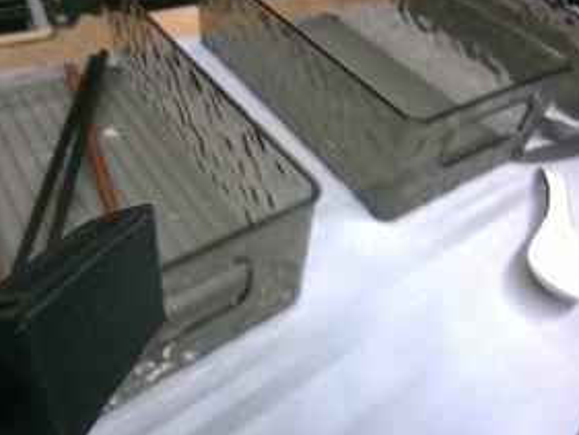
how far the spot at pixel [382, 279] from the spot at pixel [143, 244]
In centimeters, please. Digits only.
17.8
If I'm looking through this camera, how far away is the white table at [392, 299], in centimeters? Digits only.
23.4
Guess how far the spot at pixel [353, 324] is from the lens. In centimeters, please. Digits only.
22.3
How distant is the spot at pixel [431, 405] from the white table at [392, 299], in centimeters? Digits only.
5.6
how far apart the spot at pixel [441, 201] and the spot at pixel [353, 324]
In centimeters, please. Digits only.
11.5
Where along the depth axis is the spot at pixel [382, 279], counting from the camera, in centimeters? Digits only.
24.3
